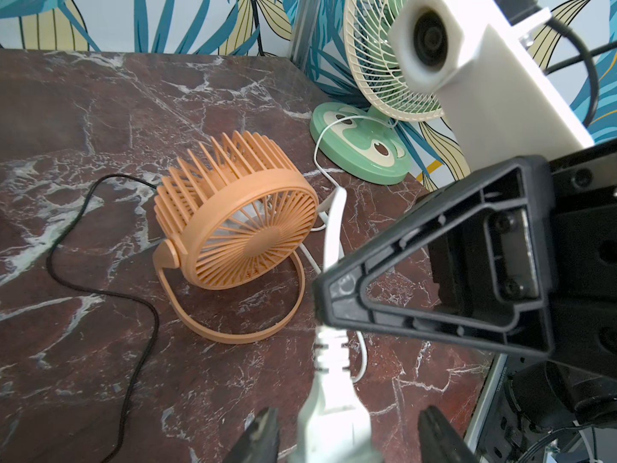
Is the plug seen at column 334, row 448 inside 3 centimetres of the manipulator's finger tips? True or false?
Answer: True
